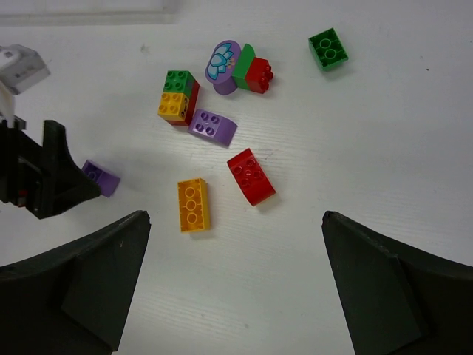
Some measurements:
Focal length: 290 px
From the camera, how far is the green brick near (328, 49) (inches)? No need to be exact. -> 14 inches
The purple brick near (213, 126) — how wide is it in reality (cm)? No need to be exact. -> 3 centimetres
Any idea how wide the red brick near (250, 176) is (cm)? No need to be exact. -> 3 centimetres
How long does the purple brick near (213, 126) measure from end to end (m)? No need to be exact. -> 0.06 metres
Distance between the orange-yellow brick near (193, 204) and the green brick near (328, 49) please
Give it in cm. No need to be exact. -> 25 centimetres
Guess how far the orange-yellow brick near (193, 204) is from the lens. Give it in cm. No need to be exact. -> 36 centimetres
